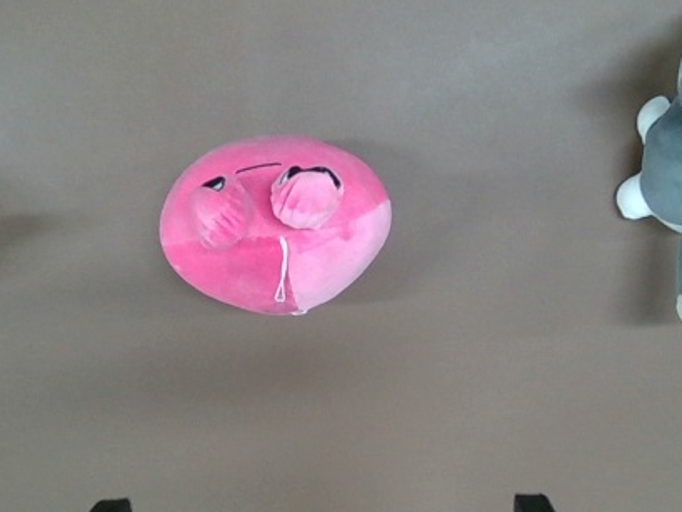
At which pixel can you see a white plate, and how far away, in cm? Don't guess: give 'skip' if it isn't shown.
skip

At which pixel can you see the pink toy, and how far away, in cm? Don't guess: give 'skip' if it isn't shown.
(x=275, y=224), 47 cm

